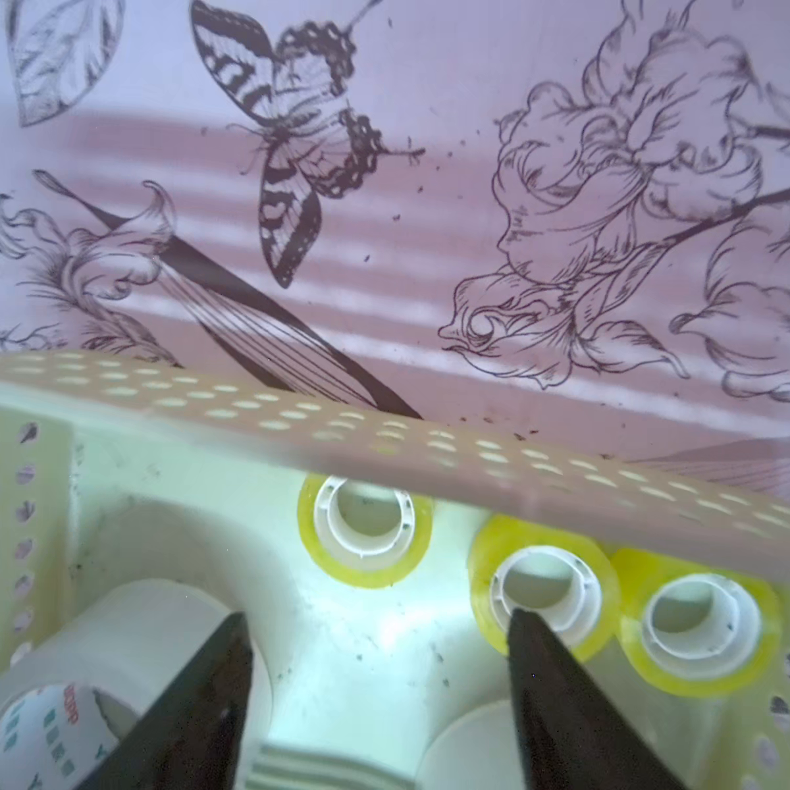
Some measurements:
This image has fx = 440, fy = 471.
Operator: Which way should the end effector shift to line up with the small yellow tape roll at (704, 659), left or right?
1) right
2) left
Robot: 1) right
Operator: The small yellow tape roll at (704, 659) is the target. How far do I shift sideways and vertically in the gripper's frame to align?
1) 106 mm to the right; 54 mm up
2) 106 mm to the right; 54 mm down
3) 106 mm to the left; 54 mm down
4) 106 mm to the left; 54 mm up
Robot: 2) 106 mm to the right; 54 mm down
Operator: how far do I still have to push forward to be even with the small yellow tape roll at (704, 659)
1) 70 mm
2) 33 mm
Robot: 2) 33 mm
